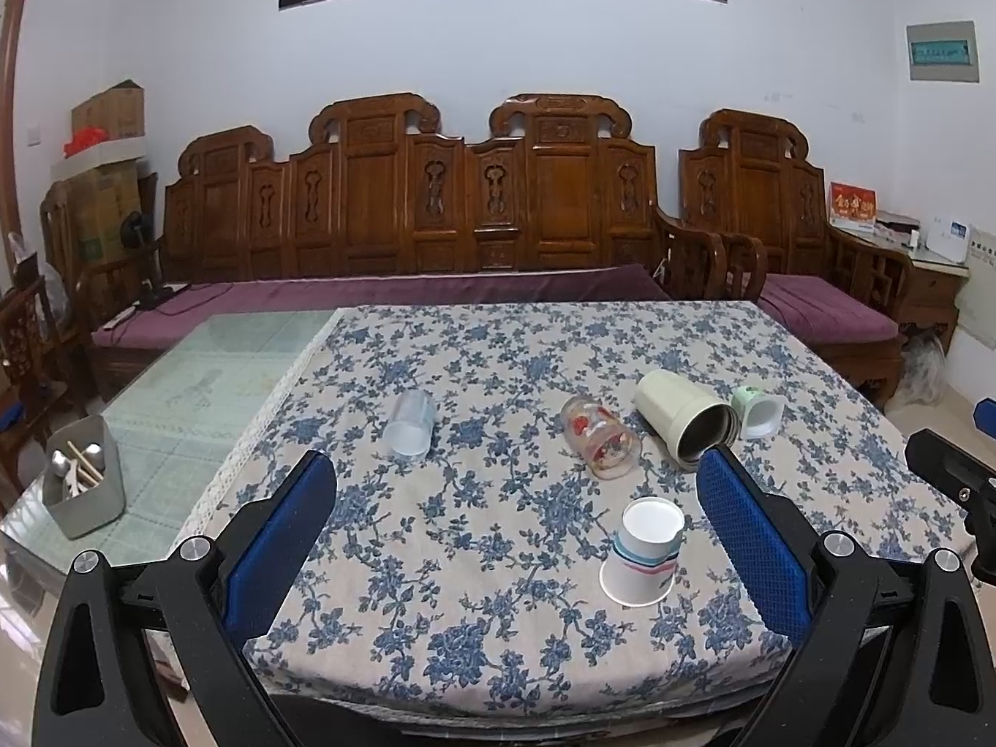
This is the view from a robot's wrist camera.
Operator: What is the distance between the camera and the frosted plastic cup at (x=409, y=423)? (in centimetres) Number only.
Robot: 51.5
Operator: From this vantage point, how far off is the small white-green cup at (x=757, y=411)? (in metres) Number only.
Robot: 0.537
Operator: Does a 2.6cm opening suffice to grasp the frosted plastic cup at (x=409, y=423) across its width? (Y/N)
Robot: N
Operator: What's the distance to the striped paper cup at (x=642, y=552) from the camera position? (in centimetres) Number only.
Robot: 31.4
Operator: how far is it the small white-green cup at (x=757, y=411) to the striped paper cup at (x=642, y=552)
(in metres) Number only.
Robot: 0.323
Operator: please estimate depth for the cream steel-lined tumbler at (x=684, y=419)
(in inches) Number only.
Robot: 18.5
